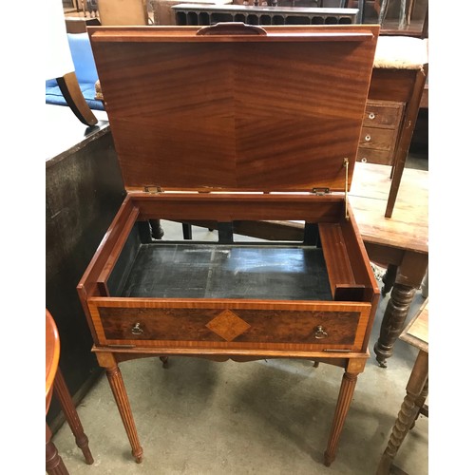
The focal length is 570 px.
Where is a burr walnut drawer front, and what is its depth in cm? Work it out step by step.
Pixel: (230, 327)
Edges: (95, 325), (365, 327)
Size in the image = sqrt((365 - 95)^2 + (327 - 325)^2) = 270 px
True size: about 66.2 cm
Depth = focal length * true size / size in the image = 570 * 66.2 / 270 = 139.8 cm
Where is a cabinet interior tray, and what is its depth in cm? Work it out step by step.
Pixel: (223, 271)
Edges: (115, 271), (326, 273)
Size in the image = sqrt((326 - 115)^2 + (273 - 271)^2) = 211 px
True size: about 62.2 cm
Depth = focal length * true size / size in the image = 570 * 62.2 / 211 = 168.0 cm
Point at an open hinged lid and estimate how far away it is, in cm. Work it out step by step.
Pixel: (234, 104)
Edges: (105, 101), (365, 104)
Size in the image = sqrt((365 - 105)^2 + (104 - 101)^2) = 260 px
True size: about 69.9 cm
Depth = focal length * true size / size in the image = 570 * 69.9 / 260 = 153.2 cm
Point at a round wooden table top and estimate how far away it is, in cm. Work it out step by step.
Pixel: (51, 355)
Edges: (47, 413), (50, 313)
Size in the image = sqrt((50 - 47)^2 + (413 - 313)^2) = 100 px
True size: about 21.7 cm
Depth = focal length * true size / size in the image = 570 * 21.7 / 100 = 123.7 cm
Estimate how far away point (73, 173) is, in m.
1.715
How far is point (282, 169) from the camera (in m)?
1.648
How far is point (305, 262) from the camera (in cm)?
171.5
